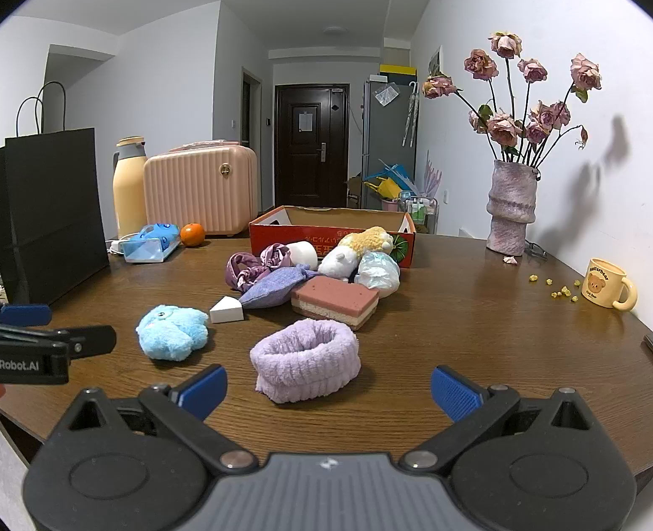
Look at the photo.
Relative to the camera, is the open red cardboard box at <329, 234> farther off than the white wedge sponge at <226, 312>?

yep

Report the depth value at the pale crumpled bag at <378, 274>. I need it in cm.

42.3 centimeters

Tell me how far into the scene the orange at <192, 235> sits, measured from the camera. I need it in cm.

70.9 centimeters

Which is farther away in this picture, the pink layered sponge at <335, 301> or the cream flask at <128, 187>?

the cream flask

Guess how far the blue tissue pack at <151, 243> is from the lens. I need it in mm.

604 millimeters

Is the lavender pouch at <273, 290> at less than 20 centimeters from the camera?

nope

